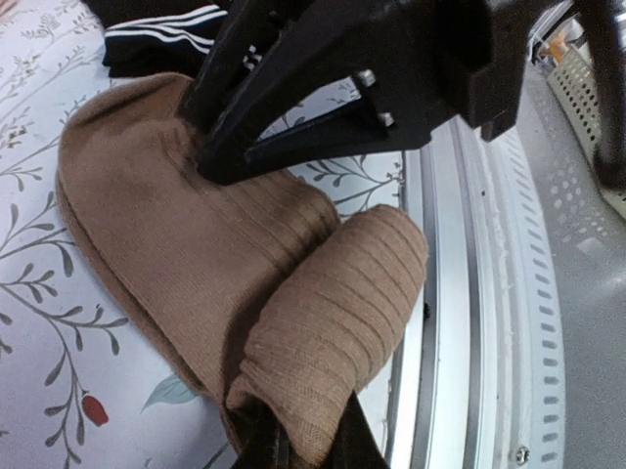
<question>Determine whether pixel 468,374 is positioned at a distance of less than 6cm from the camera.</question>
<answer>No.</answer>
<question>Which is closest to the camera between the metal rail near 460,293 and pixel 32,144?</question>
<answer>Pixel 32,144.</answer>
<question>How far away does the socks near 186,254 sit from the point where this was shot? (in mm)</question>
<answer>104mm.</answer>
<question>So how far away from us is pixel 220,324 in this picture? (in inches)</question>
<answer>3.8in.</answer>
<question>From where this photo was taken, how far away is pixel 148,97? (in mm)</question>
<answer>113mm.</answer>
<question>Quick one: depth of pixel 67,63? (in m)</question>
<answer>0.131m.</answer>
